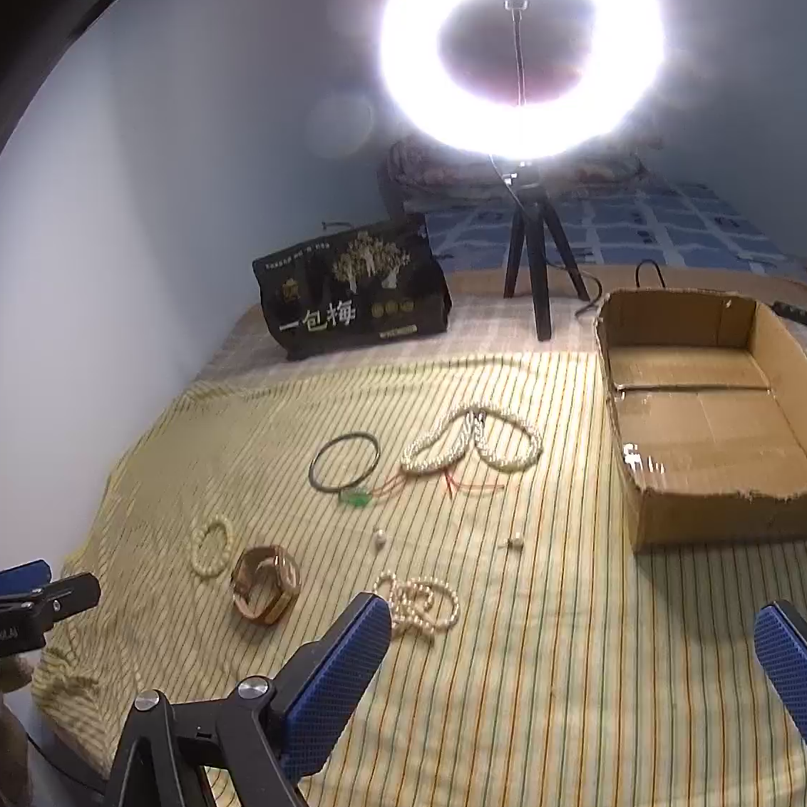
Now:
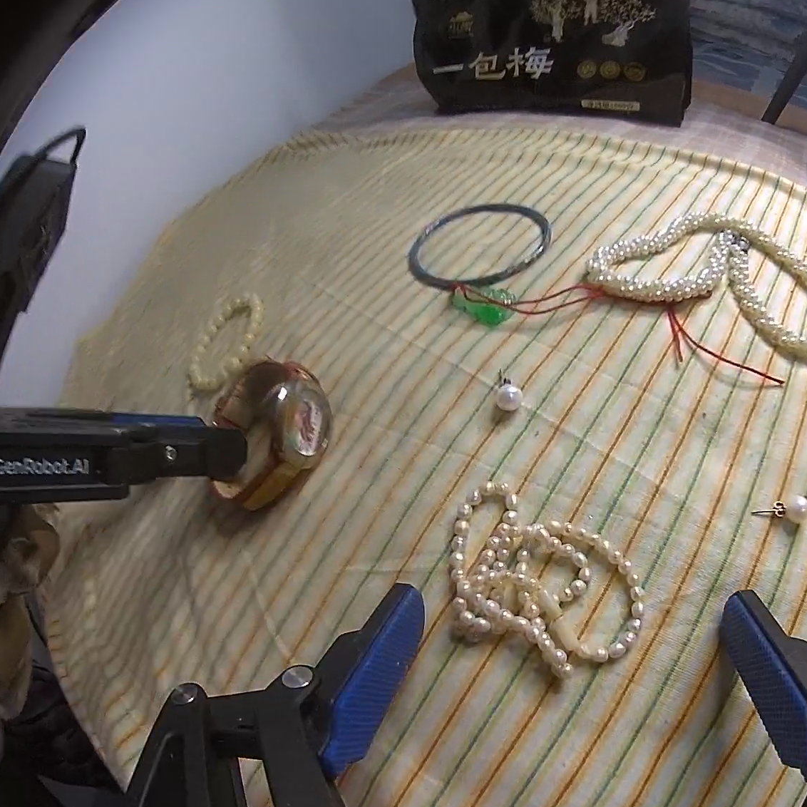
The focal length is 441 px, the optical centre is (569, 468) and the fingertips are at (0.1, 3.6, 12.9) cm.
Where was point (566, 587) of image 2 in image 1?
[425, 603]
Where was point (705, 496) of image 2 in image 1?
[475, 549]
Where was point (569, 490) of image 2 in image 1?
[416, 566]
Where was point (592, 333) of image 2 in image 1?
[410, 495]
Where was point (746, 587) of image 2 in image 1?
[502, 578]
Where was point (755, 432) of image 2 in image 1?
[493, 514]
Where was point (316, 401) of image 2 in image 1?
[291, 562]
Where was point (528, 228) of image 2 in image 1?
[367, 445]
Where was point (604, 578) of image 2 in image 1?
[440, 594]
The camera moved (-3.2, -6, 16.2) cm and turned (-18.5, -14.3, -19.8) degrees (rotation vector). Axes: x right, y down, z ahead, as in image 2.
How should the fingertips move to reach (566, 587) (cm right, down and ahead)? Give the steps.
Match in image 1: (425, 603)
Lens distortion: small
Without the rotation = (425, 603) rotated by (18.5, 14.3, 19.8) degrees = (531, 422)
Shift in y = 422 - 587 = -165 px
Pixels from centre = 422 - 468 = -46 px
Depth = (focal length * move down - pixels from centre * move ahead) / shift = (441 * (-6) - (-46) * 16.2) / (-165) = (-2646 - (-745.2)) / (-165) = -1900.8 / (-165) = 11.5 cm
Right of the camera = (x - centre x) * depth / focal length = (566 - 569) * 11.5 / 441 = -0.1 cm
Down from the camera = (y - centre y) * depth / focal length = (587 - 468) * 11.5 / 441 = 3.1 cm
From the fingertips = (right, down, depth) - fingertips = (-0.1, 3.1, 11.5) - (0.1, 3.6, 12.9) = (-0.2, -0.5, -1.4) cm
Between the fingers? yes
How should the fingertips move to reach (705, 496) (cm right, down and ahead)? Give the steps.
Match in image 1: (475, 549)
Lens distortion: too large to triangulate
Depth by eye ~ 13.0 cm
Right of the camera ~ 4.2 cm
Down from the camera ~ 0.9 cm
From the fingertips = (right, down, depth) - fingertips = (4.2, 0.9, 13.0) - (0.1, 3.6, 12.9) = (4.1, -2.7, 0.1) cm
Between the fingers? no
